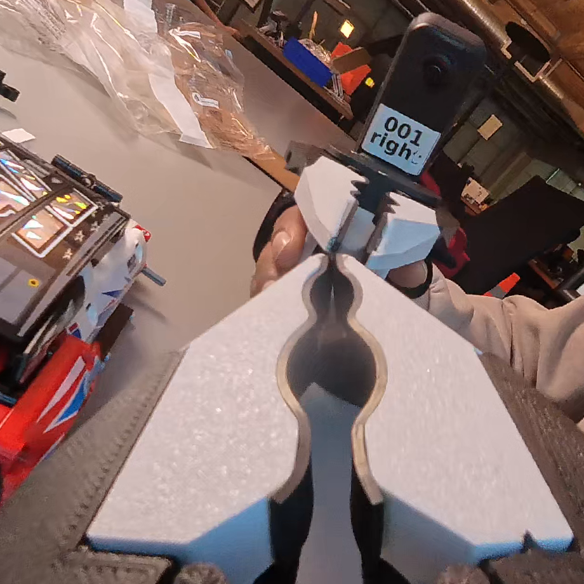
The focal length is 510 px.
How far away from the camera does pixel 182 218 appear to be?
1.432ft

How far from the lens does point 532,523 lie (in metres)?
0.063

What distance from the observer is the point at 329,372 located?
0.359m

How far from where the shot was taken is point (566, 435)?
0.247 ft

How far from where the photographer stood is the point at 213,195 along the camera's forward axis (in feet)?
1.732

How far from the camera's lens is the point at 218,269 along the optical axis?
408 mm

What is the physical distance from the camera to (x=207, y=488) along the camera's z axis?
0.234 ft

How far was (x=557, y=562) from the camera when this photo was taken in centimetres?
5.9
